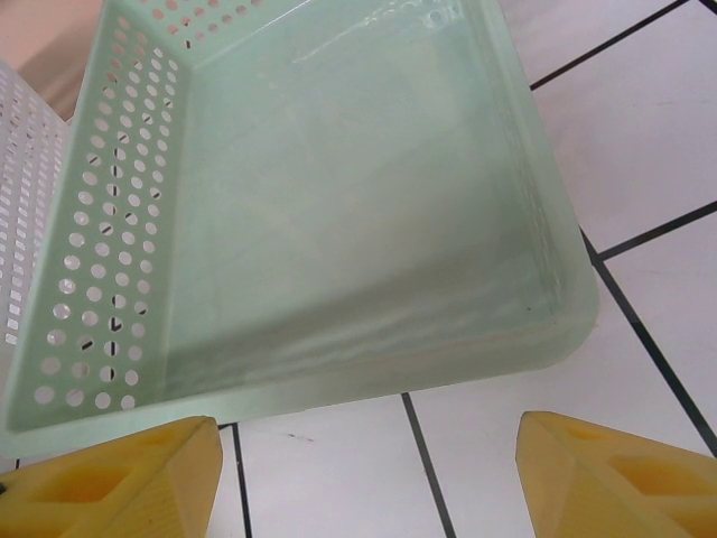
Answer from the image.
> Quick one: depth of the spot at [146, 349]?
approx. 27.4 cm
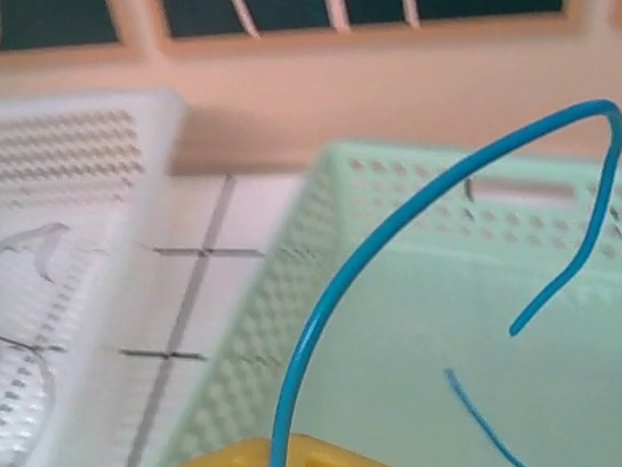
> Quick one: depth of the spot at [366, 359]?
approx. 39.2 cm
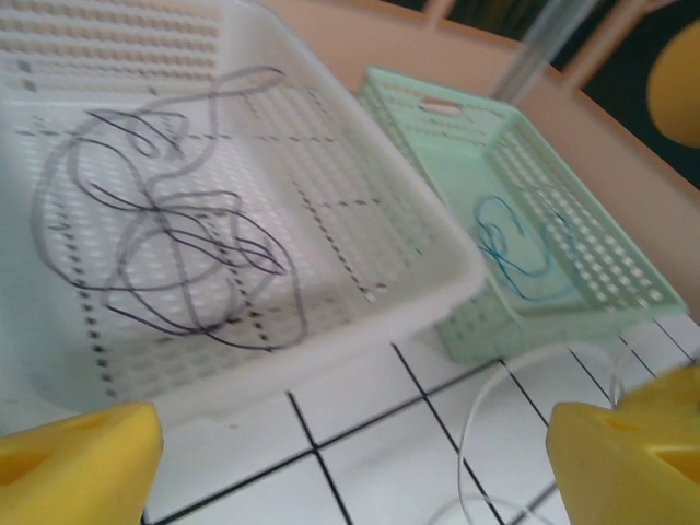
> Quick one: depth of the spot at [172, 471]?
approx. 22.9 cm
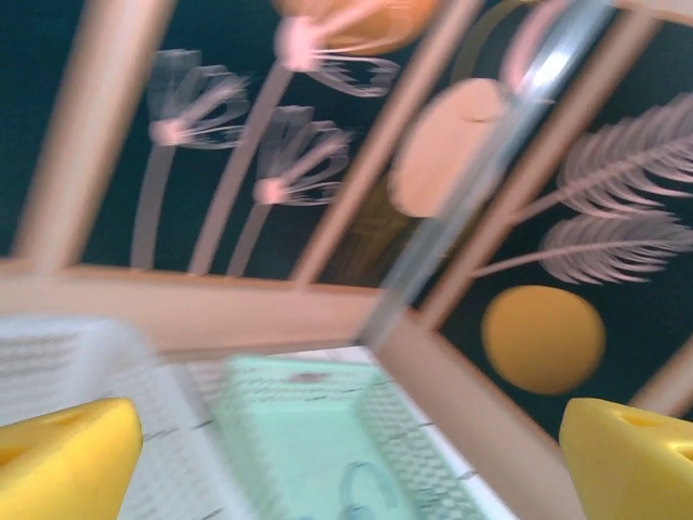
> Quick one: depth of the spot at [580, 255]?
approx. 67.4 cm
